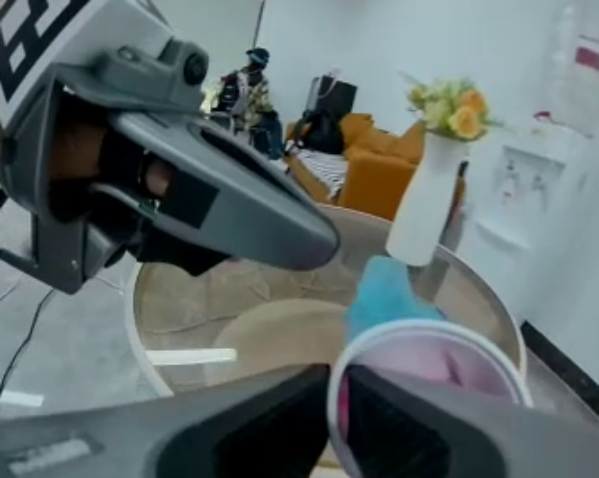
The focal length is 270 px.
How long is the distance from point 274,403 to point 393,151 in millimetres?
1795

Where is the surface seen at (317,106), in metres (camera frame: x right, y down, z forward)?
(0.165, -1.405, 2.696)

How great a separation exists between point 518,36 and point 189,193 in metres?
1.688

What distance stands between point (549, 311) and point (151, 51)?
136.2cm

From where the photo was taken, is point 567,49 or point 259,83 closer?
point 567,49

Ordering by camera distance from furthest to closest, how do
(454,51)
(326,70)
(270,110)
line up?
(326,70) → (270,110) → (454,51)

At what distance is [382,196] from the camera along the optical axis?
123.6cm

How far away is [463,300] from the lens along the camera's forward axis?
1.379ft

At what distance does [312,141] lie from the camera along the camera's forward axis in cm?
214.2

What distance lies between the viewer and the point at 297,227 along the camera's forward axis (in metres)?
0.110

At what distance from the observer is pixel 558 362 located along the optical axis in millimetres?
748

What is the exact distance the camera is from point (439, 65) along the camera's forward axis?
4.790 ft

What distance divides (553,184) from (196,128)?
3.160 ft

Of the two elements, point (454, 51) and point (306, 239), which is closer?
point (306, 239)

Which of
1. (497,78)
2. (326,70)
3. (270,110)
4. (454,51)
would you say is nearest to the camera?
(497,78)

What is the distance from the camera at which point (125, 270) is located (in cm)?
102.7

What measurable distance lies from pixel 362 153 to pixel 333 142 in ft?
3.489

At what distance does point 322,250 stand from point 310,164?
1747mm

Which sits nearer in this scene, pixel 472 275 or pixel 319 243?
pixel 319 243

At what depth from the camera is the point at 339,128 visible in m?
2.124

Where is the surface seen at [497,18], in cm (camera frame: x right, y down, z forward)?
(104.3, -122.4, 98.1)

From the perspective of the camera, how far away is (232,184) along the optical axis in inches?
3.97

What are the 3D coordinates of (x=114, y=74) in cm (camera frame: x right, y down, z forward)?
(-8.2, -6.9, 9.7)
